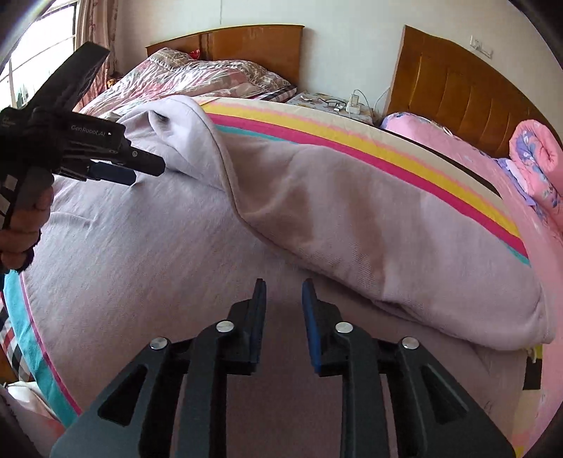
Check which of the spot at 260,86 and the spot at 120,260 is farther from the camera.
The spot at 260,86
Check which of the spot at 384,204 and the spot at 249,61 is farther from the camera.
The spot at 249,61
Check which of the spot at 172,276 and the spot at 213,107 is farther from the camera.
The spot at 213,107
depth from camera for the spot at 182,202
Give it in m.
Approximately 0.188 m
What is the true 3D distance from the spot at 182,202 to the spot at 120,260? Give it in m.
Approximately 0.080 m
